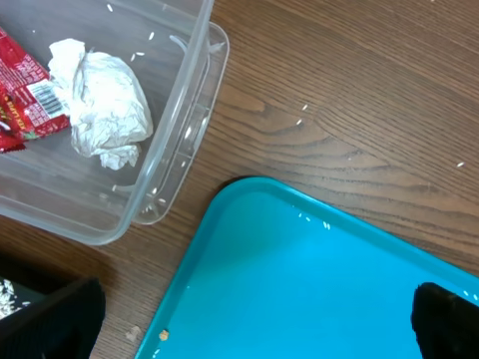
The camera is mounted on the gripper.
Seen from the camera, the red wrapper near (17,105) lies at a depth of 23.4 centimeters.
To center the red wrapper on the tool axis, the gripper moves 17.7 centimeters left and 1.9 centimeters up.
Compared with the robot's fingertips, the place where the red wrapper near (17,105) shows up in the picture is higher.
